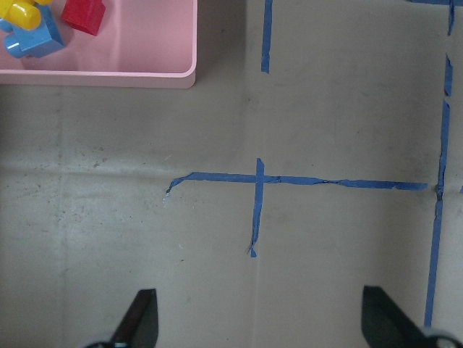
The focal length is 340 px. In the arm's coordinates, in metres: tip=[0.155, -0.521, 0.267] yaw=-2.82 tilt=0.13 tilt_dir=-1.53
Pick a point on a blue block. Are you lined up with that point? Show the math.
Blue block: pixel (37, 43)
Spot straight below the gripper: (235, 221)
Error right in the image ~ -0.219 m
Error up in the image ~ 0.213 m
Image right, in the arm's axes = (cos(yaw), sin(yaw)) = (cos(-2.82), sin(-2.82)) = (-0.949, -0.316)
Image up, in the arm's axes = (-sin(yaw), cos(yaw)) = (0.316, -0.949)
Move = error right * image right + error up * image up = -0.219 * (-0.949, -0.316) + 0.213 * (0.316, -0.949) = (0.275, -0.133) m
Goal = tip + move = (0.155, -0.521) + (0.275, -0.133) = (0.430, -0.654) m
Distance to move = sqrt(0.275**2 + (-0.133)**2) = 0.305 m
Lined up (within 0.02 m)? 0.305 >= 0.02, so no
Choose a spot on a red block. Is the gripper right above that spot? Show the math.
Red block: pixel (82, 14)
Spot straight below the gripper: (235, 221)
Error right in the image ~ -0.169 m
Error up in the image ~ 0.244 m
Image right, in the arm's axes = (cos(yaw), sin(yaw)) = (cos(-2.82), sin(-2.82)) = (-0.949, -0.316)
Image up, in the arm's axes = (-sin(yaw), cos(yaw)) = (0.316, -0.949)
Move = error right * image right + error up * image up = -0.169 * (-0.949, -0.316) + 0.244 * (0.316, -0.949) = (0.237, -0.178) m
Goal = tip + move = (0.155, -0.521) + (0.237, -0.178) = (0.392, -0.699) m
Distance to move = sqrt(0.237**2 + (-0.178)**2) = 0.296 m
Lined up (within 0.02 m)? 0.296 >= 0.02, so no
